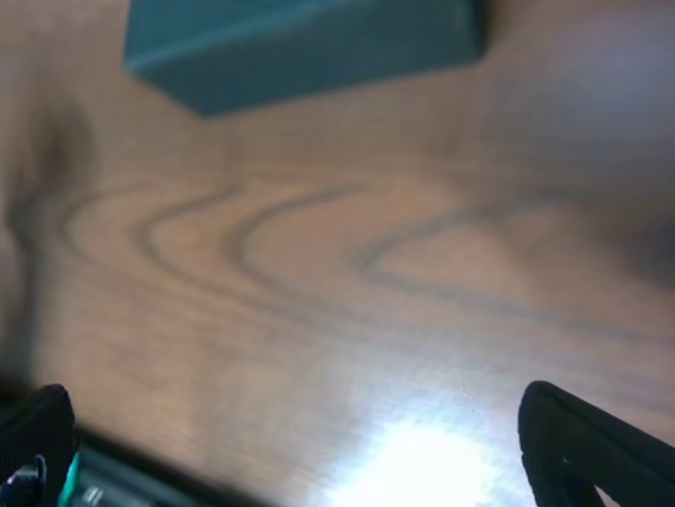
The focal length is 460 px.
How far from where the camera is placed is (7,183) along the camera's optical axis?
1.503ft

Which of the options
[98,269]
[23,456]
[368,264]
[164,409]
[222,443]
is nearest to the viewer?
[23,456]

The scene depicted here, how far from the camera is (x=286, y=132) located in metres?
0.314

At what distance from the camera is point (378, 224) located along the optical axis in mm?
277

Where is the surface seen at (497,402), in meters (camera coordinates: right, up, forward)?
(0.079, -0.074, 0.238)

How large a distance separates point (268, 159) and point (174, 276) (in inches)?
4.50

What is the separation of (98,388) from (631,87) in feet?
1.328

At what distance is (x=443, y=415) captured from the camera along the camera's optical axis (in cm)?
24.7

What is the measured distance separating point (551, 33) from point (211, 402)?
0.301 metres

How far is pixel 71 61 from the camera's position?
43.8cm

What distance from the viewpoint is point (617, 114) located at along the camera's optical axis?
0.770ft

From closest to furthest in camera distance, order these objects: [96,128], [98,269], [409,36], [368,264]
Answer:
1. [409,36]
2. [368,264]
3. [98,269]
4. [96,128]

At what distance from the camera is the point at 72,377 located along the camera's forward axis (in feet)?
1.217

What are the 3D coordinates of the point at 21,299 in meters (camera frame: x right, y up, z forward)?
(-0.309, -0.045, 0.418)

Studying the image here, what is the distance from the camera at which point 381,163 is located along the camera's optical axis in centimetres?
28.2

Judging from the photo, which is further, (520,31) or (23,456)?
(520,31)

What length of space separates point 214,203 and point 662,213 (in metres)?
0.262

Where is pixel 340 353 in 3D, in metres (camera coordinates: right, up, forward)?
(0.001, -0.059, 0.275)

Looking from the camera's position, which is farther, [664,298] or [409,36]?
[409,36]

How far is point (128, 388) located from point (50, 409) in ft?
0.947

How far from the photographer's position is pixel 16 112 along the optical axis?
0.471 metres

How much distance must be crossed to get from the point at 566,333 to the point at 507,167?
8.8 centimetres

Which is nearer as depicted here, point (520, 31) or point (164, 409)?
point (520, 31)
